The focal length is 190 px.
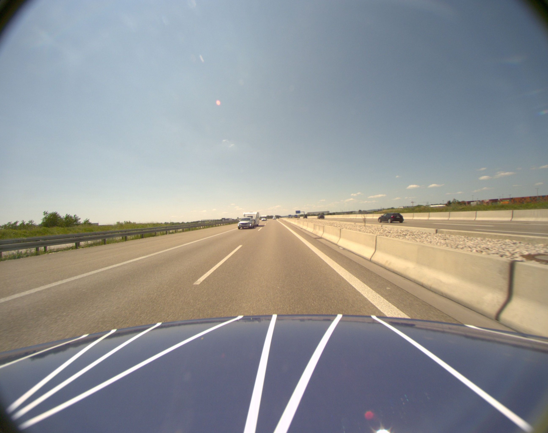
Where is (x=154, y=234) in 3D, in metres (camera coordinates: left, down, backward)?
(12.73, 1.66, -20.22)

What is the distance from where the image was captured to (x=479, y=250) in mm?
4508

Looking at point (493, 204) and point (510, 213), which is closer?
point (510, 213)

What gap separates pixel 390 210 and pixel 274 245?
4586cm

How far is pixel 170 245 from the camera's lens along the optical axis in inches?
503

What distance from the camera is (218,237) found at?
55.8ft

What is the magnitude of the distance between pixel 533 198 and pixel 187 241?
35.8 meters

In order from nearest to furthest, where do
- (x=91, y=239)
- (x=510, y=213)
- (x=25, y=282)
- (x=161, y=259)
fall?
(x=25, y=282), (x=161, y=259), (x=91, y=239), (x=510, y=213)

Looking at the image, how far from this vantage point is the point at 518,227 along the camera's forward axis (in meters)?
14.3

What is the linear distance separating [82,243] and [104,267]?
26.1 ft

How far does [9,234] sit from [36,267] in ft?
74.6

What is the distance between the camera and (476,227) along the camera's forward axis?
1573cm

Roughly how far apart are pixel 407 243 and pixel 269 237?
10581 mm

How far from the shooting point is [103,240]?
13895 millimetres

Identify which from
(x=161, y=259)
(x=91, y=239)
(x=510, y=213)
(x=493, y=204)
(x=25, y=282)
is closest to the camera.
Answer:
(x=25, y=282)

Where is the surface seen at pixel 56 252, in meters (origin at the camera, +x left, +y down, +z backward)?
(14.00, 2.16, -12.30)

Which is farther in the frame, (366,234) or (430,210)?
(430,210)

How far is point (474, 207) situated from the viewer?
26.7 meters

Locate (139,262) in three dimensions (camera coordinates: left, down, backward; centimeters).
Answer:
(557, 178, -789)

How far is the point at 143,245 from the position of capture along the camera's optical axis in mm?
13028

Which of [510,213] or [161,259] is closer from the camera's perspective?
[161,259]

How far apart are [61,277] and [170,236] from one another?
13572mm

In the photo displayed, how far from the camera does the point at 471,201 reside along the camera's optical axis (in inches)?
1085
